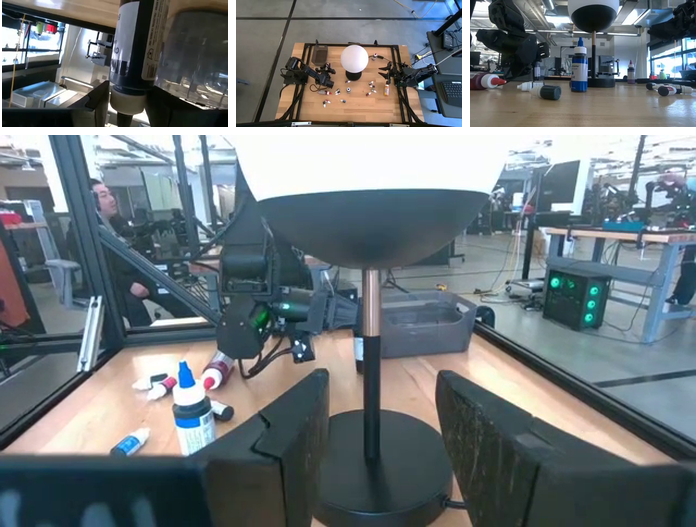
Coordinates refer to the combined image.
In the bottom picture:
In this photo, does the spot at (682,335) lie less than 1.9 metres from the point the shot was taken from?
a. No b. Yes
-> a. No
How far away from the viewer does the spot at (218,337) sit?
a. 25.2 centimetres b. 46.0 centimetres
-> b. 46.0 centimetres
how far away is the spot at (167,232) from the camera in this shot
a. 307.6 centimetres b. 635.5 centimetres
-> a. 307.6 centimetres
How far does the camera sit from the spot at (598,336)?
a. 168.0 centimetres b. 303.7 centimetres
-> b. 303.7 centimetres
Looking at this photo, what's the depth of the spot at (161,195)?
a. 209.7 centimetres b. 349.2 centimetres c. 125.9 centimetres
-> b. 349.2 centimetres
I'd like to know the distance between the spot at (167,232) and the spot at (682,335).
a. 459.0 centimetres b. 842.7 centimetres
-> a. 459.0 centimetres
